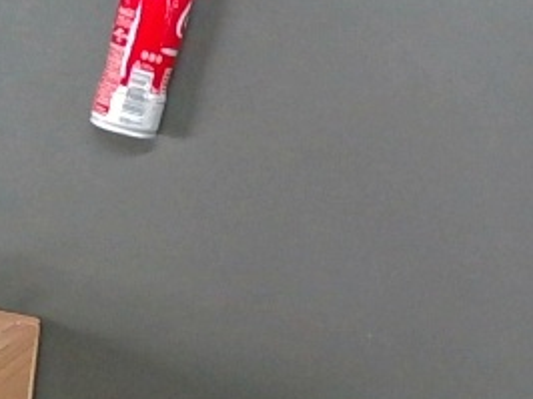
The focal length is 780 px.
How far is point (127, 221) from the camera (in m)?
0.65
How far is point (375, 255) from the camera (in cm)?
65.0
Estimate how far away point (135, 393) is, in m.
0.67
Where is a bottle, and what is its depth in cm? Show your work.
Position in the image: (153, 11)
Edge pixels: (118, 3), (186, 21)
Size in pixels = sqrt((186 - 118)^2 + (21 - 3)^2) = 70 px
Physical size: about 5.2 cm
Depth = focal length * physical size / size in pixels = 780 * 5.2 / 70 = 57.9 cm
